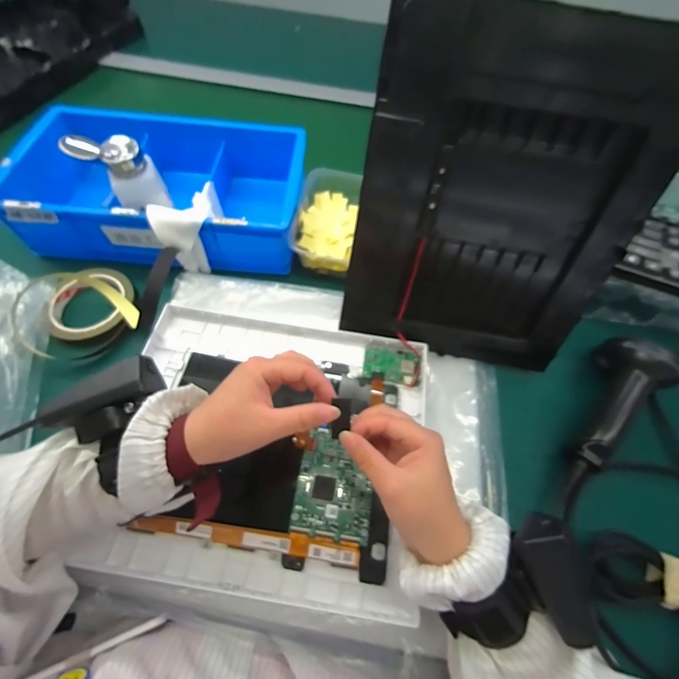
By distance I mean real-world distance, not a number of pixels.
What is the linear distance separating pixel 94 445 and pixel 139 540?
0.122m

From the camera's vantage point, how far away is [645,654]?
10.78 inches

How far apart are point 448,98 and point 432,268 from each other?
13.6 cm

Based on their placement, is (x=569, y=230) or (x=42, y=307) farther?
(x=42, y=307)

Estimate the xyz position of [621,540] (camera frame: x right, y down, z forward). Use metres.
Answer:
(0.259, 0.185, 0.308)

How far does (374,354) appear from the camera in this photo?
0.383 meters

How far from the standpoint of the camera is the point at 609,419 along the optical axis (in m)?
0.335

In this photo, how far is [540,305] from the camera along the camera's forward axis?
1.127ft

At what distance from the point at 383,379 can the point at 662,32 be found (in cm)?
32.9

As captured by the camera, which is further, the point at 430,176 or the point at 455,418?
the point at 455,418

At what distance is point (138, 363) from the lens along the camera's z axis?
23.1 cm

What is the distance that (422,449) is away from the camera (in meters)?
0.235

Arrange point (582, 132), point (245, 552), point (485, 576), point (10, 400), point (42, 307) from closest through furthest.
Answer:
1. point (485, 576)
2. point (582, 132)
3. point (245, 552)
4. point (10, 400)
5. point (42, 307)

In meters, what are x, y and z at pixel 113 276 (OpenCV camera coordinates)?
(-0.281, -0.078, 0.417)

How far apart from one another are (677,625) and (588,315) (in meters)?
0.317

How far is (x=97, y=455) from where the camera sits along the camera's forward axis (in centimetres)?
22.1

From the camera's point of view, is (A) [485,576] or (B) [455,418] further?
(B) [455,418]

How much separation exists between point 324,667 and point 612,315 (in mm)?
492

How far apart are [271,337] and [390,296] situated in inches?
5.61

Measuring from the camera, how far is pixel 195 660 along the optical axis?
8.90 inches

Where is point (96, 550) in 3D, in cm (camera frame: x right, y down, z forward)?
(-20.4, 17.7, 28.2)

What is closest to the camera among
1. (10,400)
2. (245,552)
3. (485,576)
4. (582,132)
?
(485,576)

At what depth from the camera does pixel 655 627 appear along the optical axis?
0.283 m
